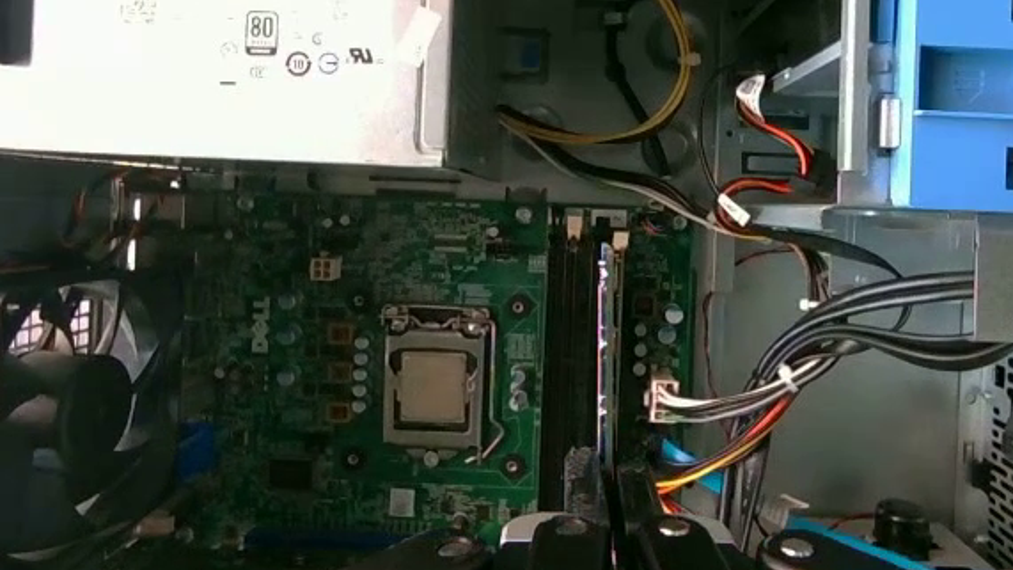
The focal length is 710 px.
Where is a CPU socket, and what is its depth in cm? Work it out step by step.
Position in the image: (435, 373)
Edge pixels: (438, 308), (438, 450)
Apparent size = 450 - 308 = 142 px
Actual size: about 6.5 cm
Depth = focal length * actual size / apparent size = 710 * 6.5 / 142 = 32.5 cm
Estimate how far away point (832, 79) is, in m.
0.236
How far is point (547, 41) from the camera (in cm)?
34.0
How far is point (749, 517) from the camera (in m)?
0.279
